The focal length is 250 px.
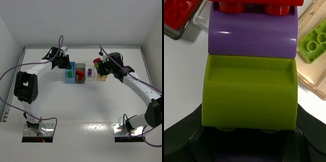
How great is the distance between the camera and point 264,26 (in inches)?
3.47

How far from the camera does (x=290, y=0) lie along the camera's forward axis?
0.084m

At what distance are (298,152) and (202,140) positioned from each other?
1.28 inches

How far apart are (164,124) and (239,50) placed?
0.941 feet

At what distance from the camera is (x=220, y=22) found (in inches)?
3.49

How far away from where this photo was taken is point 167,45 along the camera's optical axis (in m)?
0.344

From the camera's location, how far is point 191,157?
0.239 ft

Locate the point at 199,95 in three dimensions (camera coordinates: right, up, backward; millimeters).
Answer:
(-62, -19, -343)

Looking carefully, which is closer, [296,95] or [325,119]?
[296,95]

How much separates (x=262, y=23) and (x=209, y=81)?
0.090ft

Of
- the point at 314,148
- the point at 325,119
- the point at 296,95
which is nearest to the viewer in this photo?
the point at 314,148

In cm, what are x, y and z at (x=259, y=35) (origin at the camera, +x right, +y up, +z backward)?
(0.5, 1.6, -8.9)

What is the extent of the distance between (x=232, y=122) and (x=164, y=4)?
0.894 feet

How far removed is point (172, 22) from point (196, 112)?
0.785 feet

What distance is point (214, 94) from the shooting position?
88 millimetres

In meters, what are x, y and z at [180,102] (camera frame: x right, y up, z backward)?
(-0.086, -0.028, -0.345)

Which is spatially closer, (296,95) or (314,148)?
(314,148)

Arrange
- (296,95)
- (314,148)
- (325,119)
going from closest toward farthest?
(314,148)
(296,95)
(325,119)

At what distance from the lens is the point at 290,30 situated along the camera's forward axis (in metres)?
0.089

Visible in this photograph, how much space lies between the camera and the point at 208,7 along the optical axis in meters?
0.291

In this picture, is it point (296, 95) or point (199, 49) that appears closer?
point (296, 95)

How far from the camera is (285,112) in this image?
0.090m
